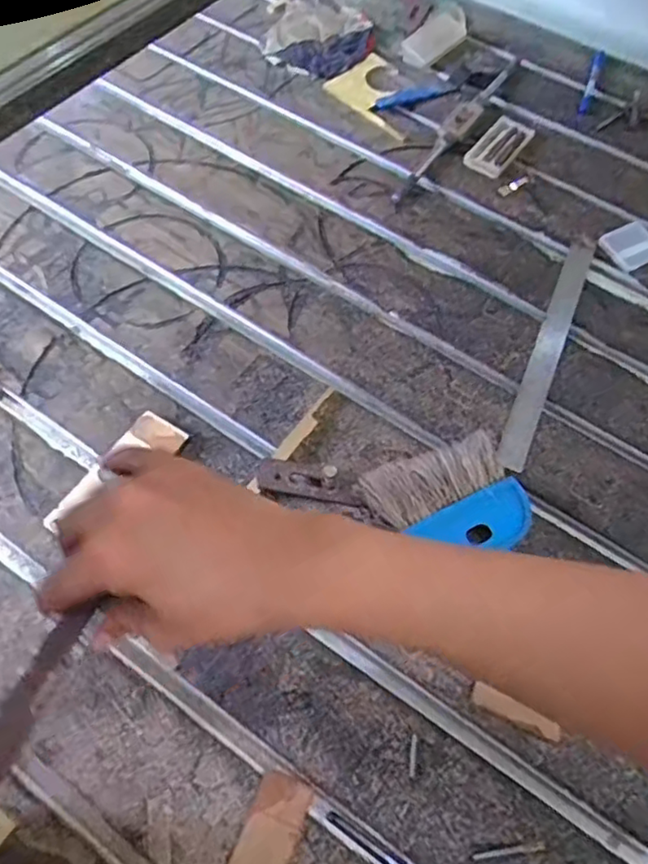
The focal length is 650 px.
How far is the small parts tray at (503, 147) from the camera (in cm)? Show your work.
Edge pixels: (520, 122), (476, 172)
Physical size: about 8.0 cm
Apparent size = sqrt((520 - 476)^2 + (172 - 122)^2) = 67 px
Depth = focal length * physical size / apparent size = 650 * 8.0 / 67 = 77.6 cm
